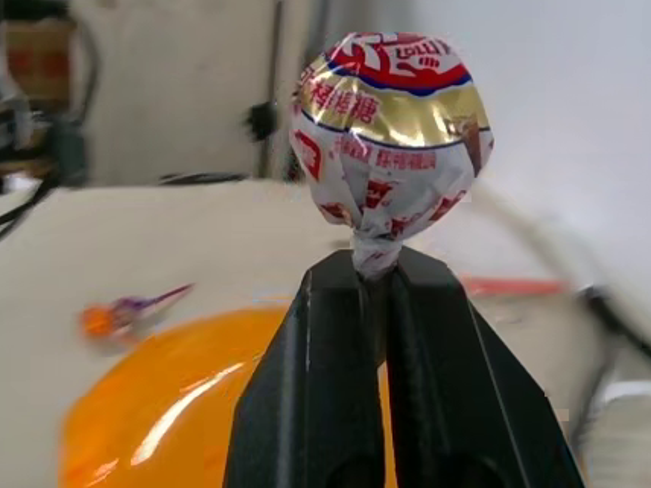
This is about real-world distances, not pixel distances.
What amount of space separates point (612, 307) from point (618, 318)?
15mm

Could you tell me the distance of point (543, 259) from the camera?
0.708 m

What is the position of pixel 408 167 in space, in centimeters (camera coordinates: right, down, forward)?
(1.1, -1.0, 7.8)

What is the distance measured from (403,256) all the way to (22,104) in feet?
0.841

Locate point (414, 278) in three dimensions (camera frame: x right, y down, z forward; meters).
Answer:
(0.013, 0.005, 0.085)

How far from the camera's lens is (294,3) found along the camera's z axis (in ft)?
3.482

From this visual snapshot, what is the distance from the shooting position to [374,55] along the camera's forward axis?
0.278 ft

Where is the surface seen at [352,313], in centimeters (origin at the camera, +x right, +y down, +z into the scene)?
(0.3, 0.9, 7.7)

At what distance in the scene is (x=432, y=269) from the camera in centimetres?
8.8

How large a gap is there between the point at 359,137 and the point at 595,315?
0.612 metres

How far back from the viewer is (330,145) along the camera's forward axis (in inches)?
3.16

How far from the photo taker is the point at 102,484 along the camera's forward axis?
154 millimetres

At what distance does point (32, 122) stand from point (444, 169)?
26.0cm

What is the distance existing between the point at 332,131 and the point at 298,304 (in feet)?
0.077

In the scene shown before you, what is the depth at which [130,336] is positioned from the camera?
0.489 meters

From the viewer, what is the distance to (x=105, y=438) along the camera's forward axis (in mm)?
166

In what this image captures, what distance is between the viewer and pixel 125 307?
0.498 meters

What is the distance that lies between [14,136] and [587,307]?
0.564m
